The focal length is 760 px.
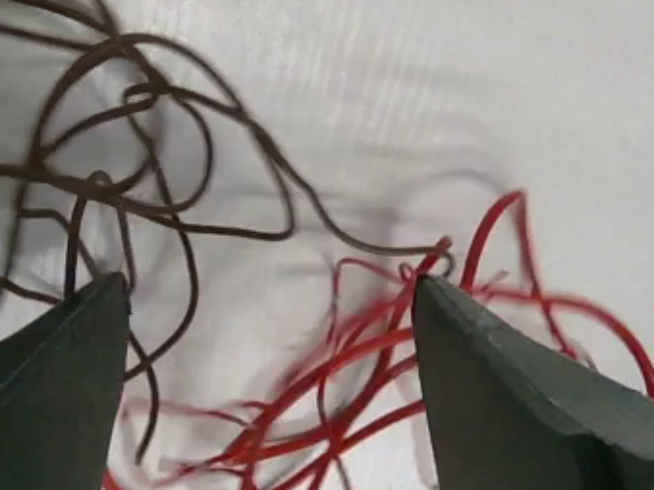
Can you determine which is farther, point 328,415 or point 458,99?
point 328,415

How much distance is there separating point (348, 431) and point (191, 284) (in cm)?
8.1

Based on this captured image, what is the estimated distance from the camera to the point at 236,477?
214mm

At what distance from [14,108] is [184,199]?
1.68 inches

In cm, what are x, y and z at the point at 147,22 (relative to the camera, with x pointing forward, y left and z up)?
(14.6, 3.6, 4.4)

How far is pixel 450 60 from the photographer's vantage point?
19.7cm

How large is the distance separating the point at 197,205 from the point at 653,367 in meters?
0.235

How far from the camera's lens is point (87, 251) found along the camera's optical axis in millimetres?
159

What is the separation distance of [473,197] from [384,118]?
46 mm

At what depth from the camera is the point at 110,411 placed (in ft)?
0.438

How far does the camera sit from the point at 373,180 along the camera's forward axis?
0.198 meters

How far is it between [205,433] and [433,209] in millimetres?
87

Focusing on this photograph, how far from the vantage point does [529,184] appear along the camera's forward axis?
236 millimetres

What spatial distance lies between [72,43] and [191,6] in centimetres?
2.6

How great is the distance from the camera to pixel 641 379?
33.3 cm

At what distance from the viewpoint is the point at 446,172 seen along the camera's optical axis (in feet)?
0.699

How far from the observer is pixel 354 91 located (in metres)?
0.183

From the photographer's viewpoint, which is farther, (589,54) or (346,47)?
(589,54)

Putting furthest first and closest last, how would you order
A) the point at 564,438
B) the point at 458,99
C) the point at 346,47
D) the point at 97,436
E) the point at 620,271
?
the point at 620,271 > the point at 458,99 > the point at 346,47 > the point at 97,436 > the point at 564,438

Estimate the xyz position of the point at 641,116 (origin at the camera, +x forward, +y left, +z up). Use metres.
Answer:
(0.256, -0.104, 0.043)

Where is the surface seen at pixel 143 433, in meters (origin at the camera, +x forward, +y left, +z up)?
(0.188, 0.046, -0.047)

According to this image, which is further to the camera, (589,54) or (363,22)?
(589,54)

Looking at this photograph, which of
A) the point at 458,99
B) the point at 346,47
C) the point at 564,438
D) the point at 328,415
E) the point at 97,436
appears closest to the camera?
the point at 564,438
